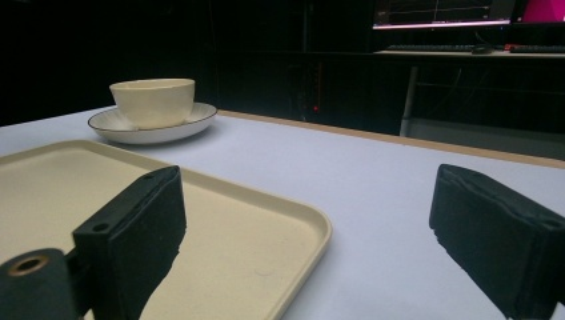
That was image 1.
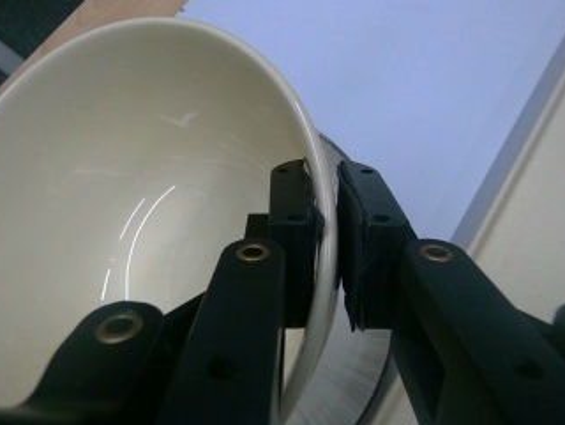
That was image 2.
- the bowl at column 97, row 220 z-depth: 174 mm
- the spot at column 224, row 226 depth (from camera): 168 mm
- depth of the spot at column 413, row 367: 73 mm
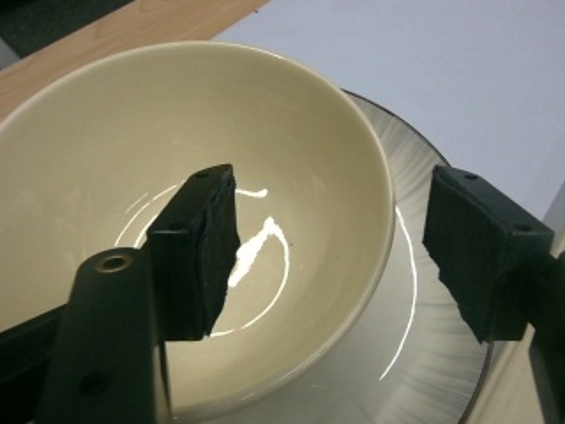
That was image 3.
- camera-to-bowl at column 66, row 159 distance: 144 mm
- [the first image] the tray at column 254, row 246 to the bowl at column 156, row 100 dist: 284 mm
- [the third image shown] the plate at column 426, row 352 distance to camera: 143 mm
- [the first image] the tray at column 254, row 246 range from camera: 199 mm
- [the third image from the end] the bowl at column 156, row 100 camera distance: 394 mm
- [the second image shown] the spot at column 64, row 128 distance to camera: 155 mm
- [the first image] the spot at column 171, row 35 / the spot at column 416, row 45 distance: 1110 mm
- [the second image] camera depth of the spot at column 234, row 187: 167 mm
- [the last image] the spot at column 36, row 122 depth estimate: 132 mm
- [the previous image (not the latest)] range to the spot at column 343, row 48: 235 mm
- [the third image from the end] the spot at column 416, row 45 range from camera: 1390 mm
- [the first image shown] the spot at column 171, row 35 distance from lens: 1071 mm
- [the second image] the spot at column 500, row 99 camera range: 210 mm
